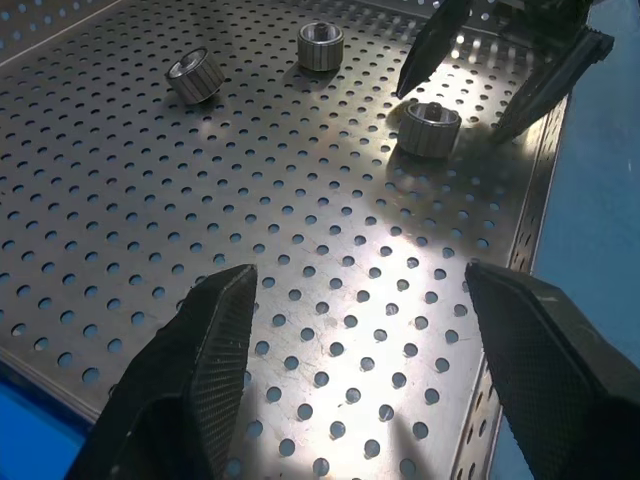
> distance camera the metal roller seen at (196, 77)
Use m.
0.260 metres
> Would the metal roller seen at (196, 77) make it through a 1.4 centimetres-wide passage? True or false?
false
